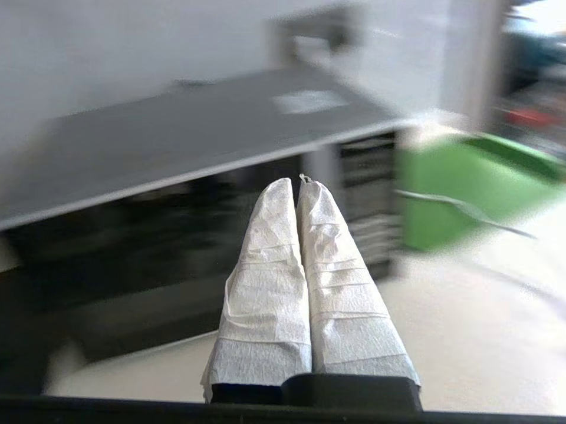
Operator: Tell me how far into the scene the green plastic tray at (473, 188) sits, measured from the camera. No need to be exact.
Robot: Somewhere near 85 centimetres.
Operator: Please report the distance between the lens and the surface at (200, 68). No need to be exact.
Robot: It's about 79 centimetres away.
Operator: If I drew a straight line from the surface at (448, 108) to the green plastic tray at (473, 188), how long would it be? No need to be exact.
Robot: I get 32 centimetres.
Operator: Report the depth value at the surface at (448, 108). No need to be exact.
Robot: That's 107 centimetres.
